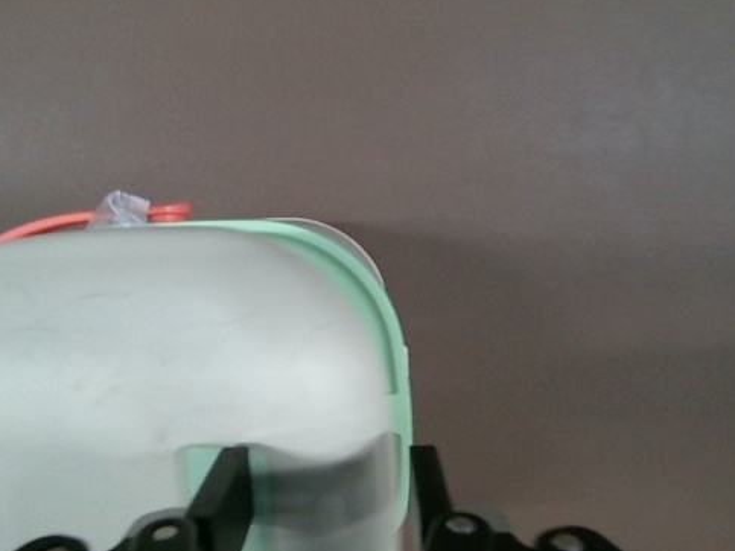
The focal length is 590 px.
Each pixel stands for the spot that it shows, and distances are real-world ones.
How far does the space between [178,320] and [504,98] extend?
0.289 meters

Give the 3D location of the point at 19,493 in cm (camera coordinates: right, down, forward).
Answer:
(-9.6, 6.0, 16.2)

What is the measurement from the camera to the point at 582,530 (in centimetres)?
10.2

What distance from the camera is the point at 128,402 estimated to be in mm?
151

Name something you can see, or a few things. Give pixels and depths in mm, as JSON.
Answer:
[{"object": "pale green button", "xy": [259, 550], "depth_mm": 152}]

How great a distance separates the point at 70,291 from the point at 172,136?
24.9cm

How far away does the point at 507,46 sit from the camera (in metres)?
0.366

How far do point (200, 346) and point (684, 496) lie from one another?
386 mm

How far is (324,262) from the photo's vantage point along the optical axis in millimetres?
161

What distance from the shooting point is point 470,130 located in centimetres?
37.2

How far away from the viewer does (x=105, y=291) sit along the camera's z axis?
0.149 metres

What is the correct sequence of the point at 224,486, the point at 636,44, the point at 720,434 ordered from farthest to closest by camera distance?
the point at 720,434 > the point at 636,44 > the point at 224,486

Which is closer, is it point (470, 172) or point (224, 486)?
point (224, 486)

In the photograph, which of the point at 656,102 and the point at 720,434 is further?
the point at 720,434

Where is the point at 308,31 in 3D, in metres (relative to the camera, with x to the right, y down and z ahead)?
(-0.038, -0.155, 0.366)

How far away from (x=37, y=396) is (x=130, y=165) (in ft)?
0.841

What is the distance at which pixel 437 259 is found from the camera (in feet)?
1.257

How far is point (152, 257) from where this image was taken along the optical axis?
15.2 cm
